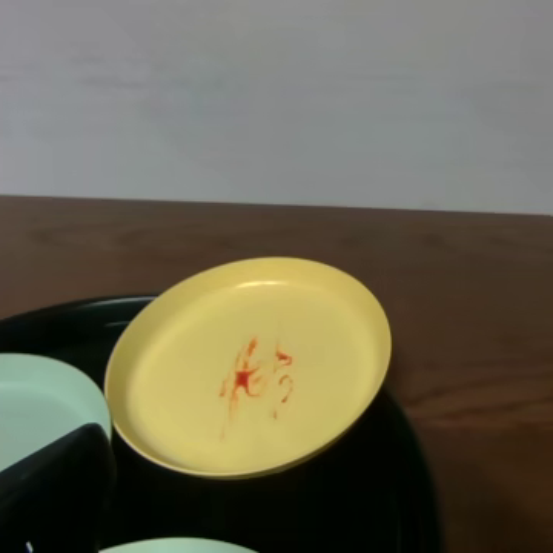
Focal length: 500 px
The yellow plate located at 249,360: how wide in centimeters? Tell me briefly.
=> Around 17.4 centimetres across.
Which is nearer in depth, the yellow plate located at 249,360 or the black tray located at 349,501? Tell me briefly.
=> Going with the black tray.
